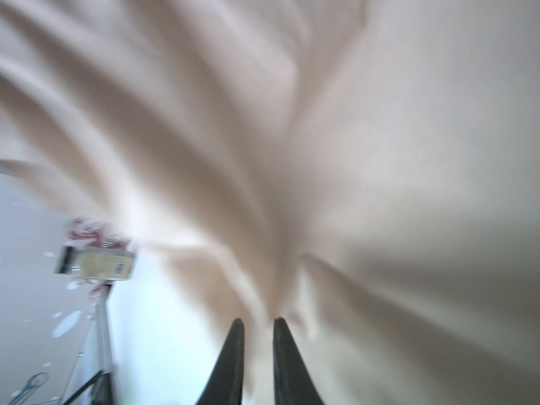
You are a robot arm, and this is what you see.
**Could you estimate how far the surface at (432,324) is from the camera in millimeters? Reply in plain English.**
The surface at (432,324) sits about 109mm away.

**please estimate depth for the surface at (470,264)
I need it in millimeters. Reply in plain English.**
It's about 104mm away.

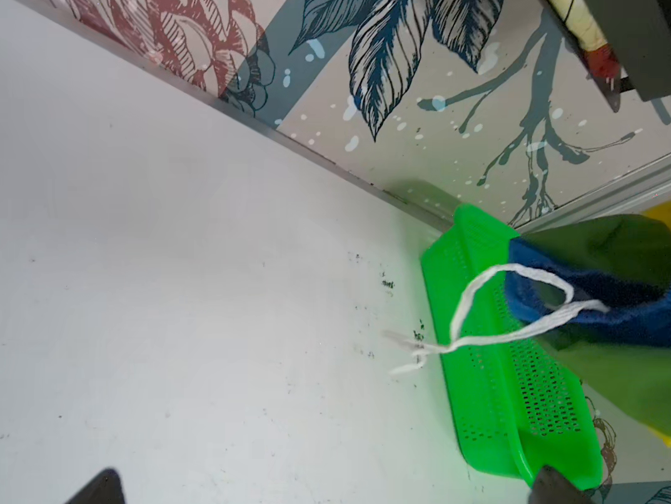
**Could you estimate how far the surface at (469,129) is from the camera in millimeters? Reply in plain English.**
The surface at (469,129) sits about 642mm away.

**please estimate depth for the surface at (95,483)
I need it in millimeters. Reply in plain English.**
It's about 87mm away.

